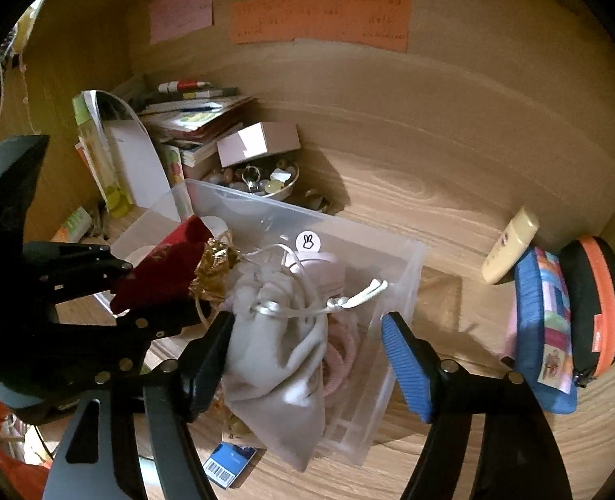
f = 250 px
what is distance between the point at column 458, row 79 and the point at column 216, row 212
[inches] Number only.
11.8

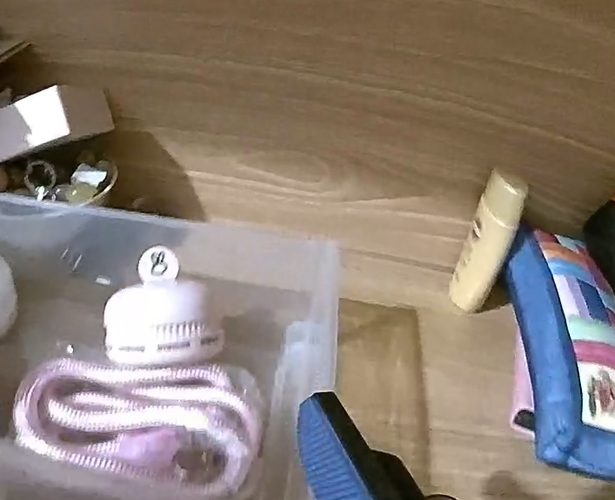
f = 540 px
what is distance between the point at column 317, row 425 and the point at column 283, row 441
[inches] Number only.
6.7

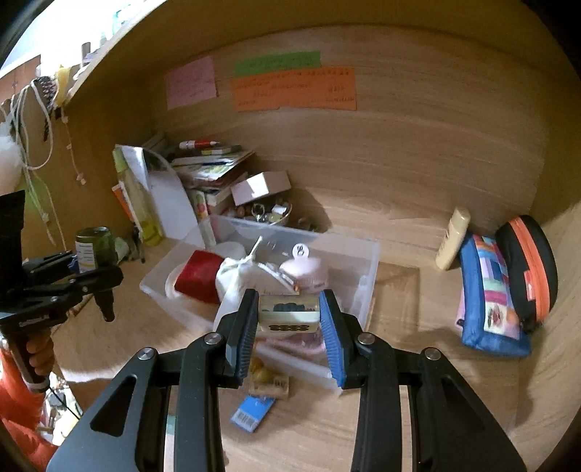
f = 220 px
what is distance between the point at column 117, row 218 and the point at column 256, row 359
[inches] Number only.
17.5

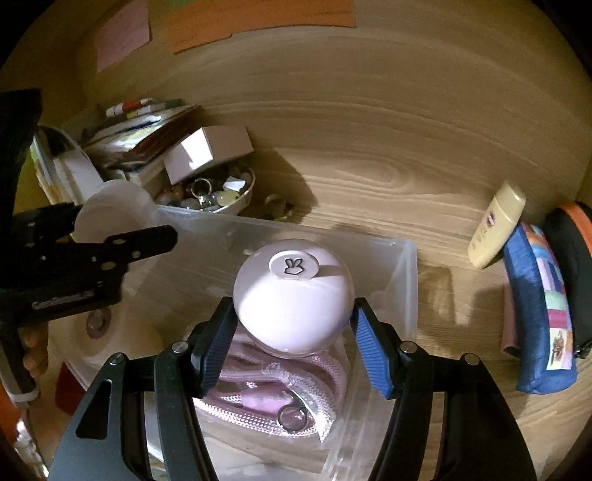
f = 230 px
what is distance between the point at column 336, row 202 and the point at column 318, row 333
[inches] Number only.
7.8

